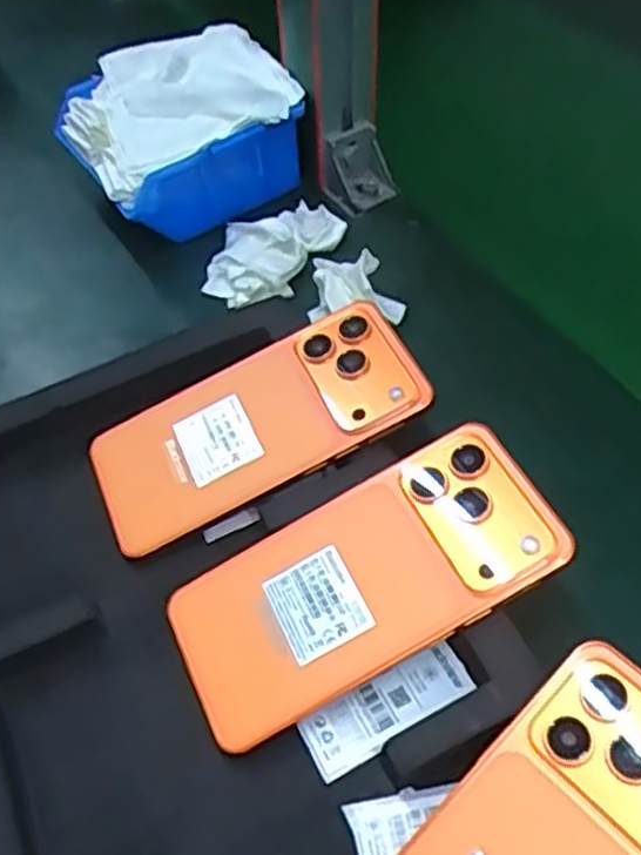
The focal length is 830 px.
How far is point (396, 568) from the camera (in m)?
0.346
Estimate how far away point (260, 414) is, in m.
0.406
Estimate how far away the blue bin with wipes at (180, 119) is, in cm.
56.1
